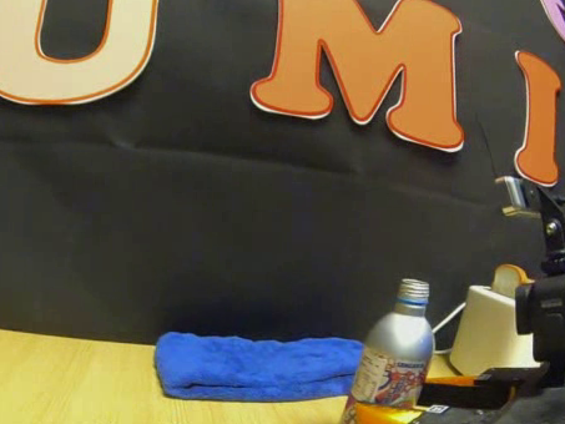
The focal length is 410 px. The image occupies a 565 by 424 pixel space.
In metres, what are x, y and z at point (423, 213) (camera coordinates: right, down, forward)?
(0.238, -0.005, 0.640)

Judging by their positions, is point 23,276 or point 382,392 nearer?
point 382,392

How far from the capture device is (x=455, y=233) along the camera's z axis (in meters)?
0.653

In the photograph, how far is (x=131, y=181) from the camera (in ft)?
1.752

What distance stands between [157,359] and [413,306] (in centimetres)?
36.8

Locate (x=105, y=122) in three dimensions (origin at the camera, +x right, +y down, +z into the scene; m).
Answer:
(-0.239, -0.151, 0.515)

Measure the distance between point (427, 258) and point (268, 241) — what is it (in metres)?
0.280

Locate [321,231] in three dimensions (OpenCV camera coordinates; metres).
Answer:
(0.060, 0.031, 0.610)

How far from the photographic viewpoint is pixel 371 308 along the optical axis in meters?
0.649

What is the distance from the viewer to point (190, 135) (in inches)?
21.67

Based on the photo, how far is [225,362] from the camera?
1.633 ft

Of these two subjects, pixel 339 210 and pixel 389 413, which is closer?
pixel 389 413

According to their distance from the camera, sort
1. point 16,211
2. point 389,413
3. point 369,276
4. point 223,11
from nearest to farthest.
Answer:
point 389,413 < point 16,211 < point 223,11 < point 369,276

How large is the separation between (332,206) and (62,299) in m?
0.443

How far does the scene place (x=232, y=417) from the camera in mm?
396

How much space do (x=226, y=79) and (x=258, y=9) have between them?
0.152 metres

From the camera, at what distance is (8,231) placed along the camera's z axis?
1.582ft

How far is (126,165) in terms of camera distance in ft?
1.738

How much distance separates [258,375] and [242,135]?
0.373 m

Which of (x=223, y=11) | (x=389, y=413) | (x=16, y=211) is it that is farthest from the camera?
(x=223, y=11)

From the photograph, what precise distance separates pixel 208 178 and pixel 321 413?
38.5cm

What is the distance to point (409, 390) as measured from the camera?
0.290m

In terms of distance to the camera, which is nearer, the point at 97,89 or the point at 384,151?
the point at 97,89
